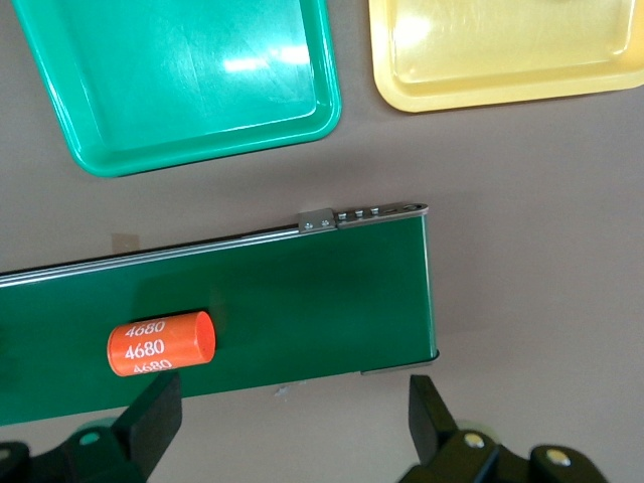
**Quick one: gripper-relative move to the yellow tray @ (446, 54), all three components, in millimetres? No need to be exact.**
125 millimeters right, then 210 millimeters up, then 218 millimeters forward

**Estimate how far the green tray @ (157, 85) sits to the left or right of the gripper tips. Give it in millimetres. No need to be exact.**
143 millimeters left

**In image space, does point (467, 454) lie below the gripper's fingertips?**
yes

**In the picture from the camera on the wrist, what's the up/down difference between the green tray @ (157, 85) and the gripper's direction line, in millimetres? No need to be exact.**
183 millimeters up

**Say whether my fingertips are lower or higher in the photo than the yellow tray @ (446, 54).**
lower

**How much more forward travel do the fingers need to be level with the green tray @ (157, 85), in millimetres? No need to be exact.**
220 millimeters

